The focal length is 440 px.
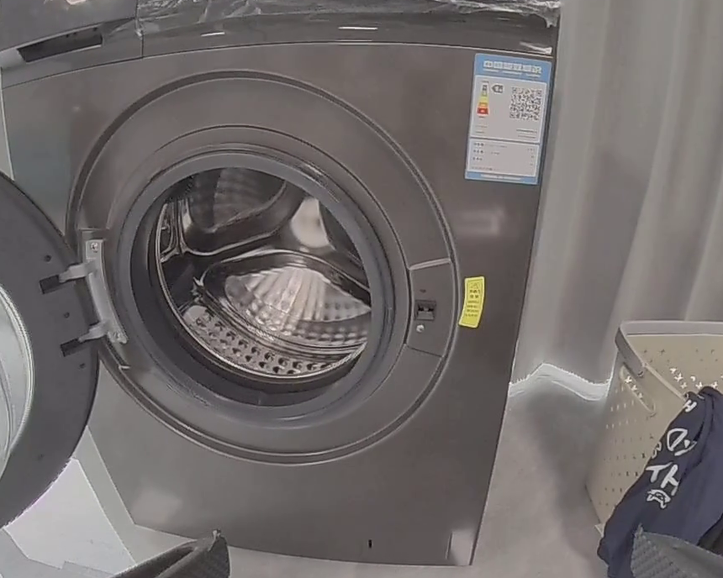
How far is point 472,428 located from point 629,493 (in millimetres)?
283

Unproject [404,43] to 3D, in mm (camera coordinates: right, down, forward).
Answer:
(32, -209, 346)

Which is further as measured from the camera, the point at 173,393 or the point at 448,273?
the point at 173,393

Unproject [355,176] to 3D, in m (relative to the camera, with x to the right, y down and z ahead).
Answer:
(-0.007, -0.106, 0.409)

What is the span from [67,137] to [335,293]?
1.591 feet

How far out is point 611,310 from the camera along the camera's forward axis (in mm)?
971

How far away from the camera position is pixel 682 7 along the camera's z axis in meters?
0.670

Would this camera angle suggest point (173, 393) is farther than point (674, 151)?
No

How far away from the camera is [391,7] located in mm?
332

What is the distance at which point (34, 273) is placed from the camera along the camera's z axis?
0.417 meters

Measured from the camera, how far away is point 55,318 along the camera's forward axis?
0.443 meters

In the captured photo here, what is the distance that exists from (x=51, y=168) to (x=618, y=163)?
1032 mm

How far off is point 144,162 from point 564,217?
86.7cm

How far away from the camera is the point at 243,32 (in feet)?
1.174

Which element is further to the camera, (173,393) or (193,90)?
(173,393)

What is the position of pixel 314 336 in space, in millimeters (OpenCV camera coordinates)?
(-82, 81, 754)

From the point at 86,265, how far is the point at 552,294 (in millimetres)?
971

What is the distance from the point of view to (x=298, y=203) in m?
0.697

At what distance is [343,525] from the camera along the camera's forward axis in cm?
58.7

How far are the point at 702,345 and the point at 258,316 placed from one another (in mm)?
830

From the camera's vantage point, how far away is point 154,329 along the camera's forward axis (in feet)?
1.721

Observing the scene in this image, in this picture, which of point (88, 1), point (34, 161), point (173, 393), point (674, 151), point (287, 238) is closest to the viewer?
point (88, 1)

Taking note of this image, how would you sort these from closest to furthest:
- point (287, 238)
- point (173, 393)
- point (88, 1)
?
point (88, 1) < point (173, 393) < point (287, 238)
